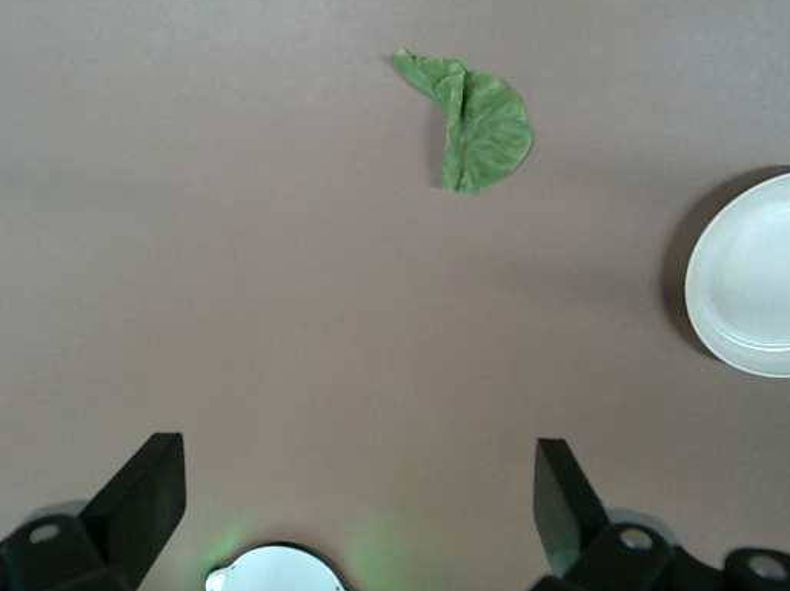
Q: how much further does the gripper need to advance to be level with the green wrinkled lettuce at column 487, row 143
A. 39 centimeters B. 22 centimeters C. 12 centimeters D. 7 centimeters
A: A
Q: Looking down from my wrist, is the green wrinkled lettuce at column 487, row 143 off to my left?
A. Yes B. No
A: B
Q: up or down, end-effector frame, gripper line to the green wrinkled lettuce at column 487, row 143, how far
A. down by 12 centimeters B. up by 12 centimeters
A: B
